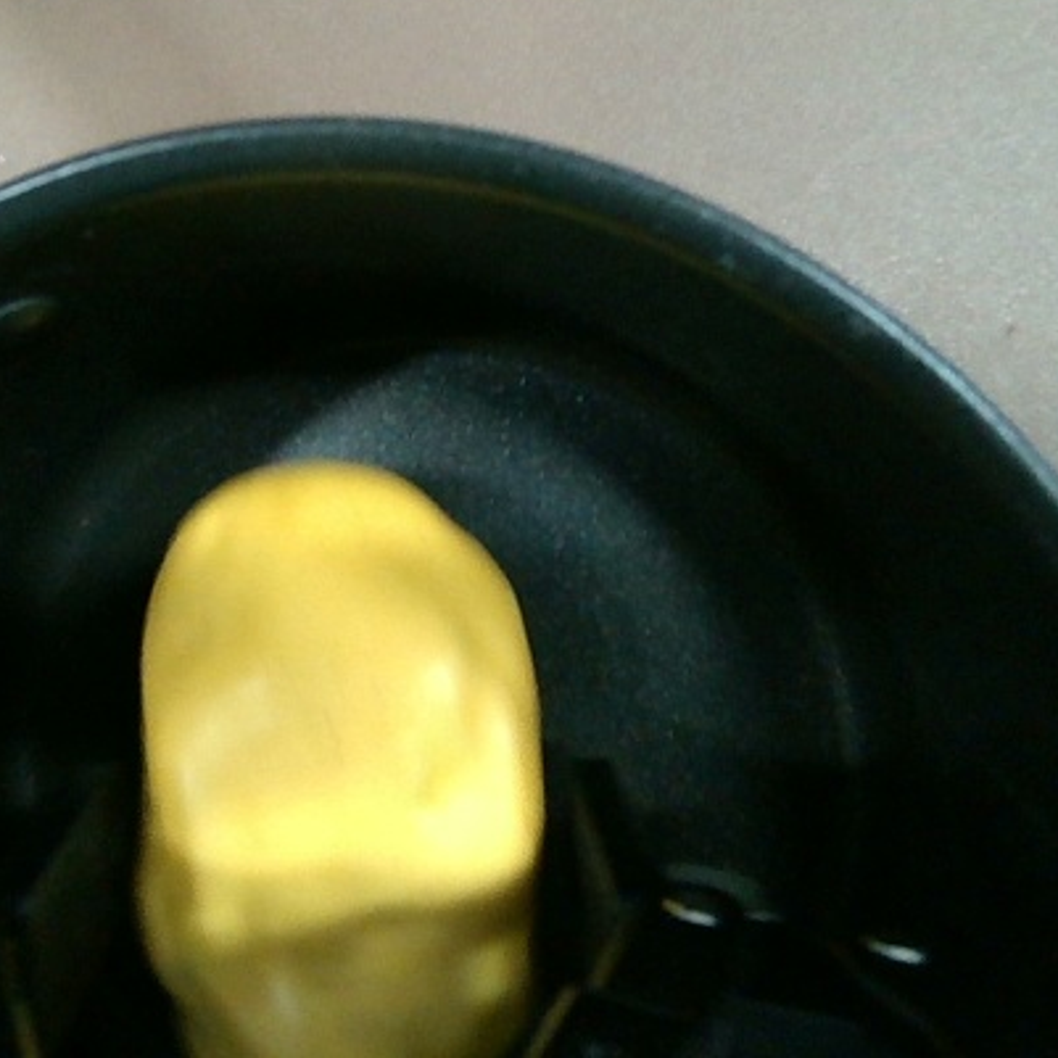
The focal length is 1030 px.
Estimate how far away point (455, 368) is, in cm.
17.3
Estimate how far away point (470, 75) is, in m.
0.180
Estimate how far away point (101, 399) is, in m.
0.158
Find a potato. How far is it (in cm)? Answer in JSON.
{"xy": [341, 755], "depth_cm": 12.7}
